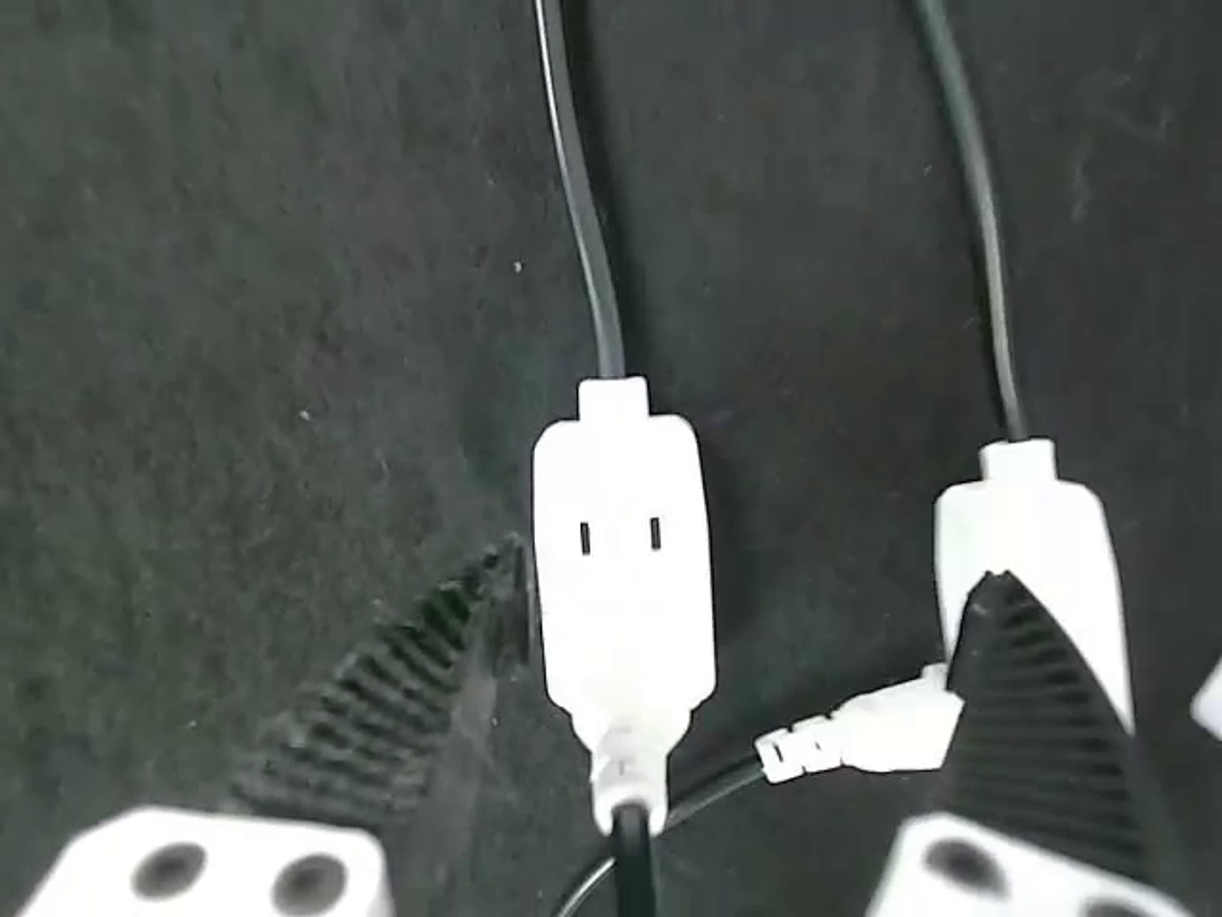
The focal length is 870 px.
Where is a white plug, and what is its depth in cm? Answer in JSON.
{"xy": [621, 516], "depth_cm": 13.6}
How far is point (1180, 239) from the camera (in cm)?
15.5
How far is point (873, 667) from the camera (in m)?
0.169
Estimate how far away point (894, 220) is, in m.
0.156
